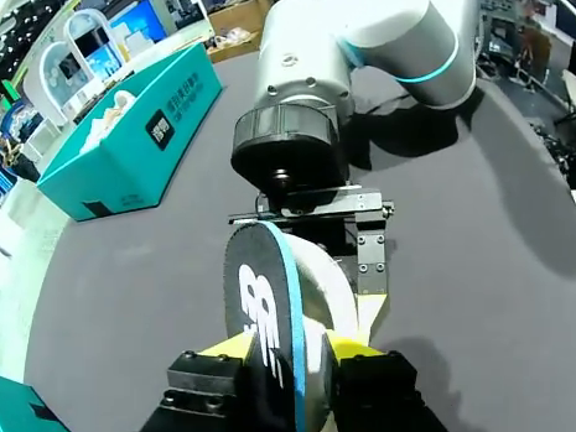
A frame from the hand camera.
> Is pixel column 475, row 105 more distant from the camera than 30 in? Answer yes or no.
No
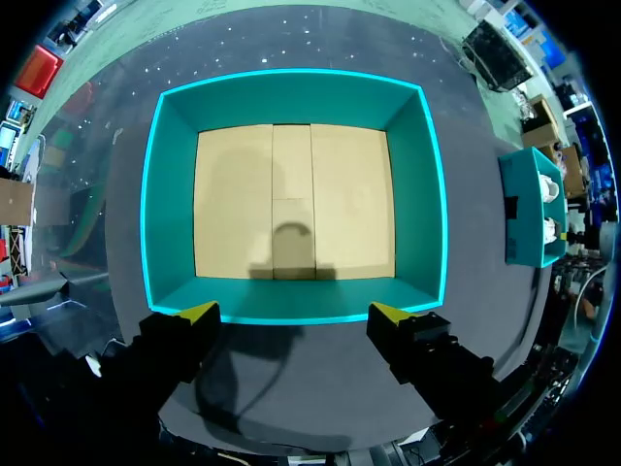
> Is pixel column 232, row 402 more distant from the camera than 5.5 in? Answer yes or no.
Yes
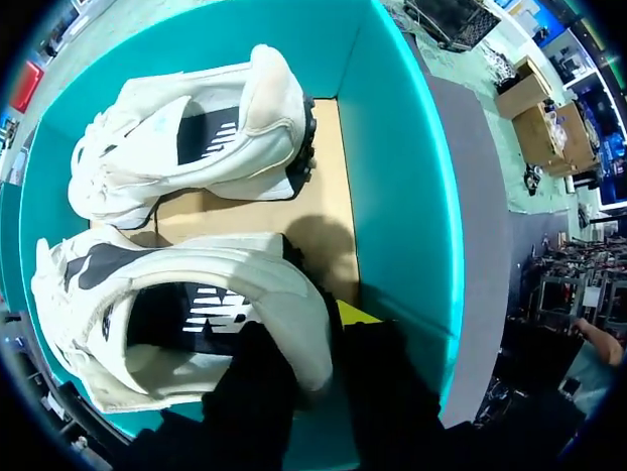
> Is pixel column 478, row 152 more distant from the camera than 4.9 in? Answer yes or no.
Yes
